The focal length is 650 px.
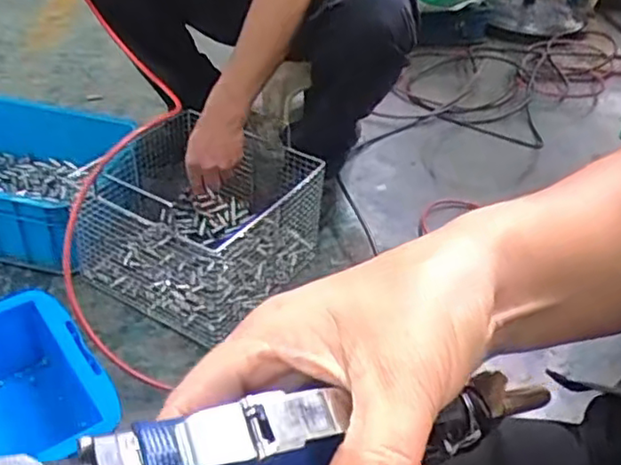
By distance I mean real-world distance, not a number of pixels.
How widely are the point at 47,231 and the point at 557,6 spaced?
2.013 metres

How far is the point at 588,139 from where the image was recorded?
1.630 meters

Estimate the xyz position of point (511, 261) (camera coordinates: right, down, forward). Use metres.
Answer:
(0.074, 0.011, 0.239)

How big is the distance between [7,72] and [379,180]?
1.138m

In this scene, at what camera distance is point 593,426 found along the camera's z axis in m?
0.404

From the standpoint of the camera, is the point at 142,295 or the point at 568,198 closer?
the point at 568,198

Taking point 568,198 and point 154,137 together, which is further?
point 154,137

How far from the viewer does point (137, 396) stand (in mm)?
971

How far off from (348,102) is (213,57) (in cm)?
51.8

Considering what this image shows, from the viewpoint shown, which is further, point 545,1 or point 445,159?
point 545,1

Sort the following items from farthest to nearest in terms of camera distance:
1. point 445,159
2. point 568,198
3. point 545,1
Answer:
point 545,1, point 445,159, point 568,198

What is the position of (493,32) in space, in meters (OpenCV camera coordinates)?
(0.613, -0.671, 2.184)

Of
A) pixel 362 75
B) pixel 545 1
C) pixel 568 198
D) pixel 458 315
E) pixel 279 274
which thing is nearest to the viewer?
pixel 458 315

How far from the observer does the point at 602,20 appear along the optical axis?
2.319 m

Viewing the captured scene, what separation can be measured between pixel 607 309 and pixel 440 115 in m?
1.476

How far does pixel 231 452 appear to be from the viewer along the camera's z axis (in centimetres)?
16.7

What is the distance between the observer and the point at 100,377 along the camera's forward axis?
79.9cm

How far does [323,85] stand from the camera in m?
1.032

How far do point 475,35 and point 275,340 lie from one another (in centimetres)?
212.6

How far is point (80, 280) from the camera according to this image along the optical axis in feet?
3.659

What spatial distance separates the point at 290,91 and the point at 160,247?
0.500 metres

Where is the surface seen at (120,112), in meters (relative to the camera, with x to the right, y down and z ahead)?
(-0.519, -0.329, 1.784)

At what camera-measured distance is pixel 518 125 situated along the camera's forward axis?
1.633 meters
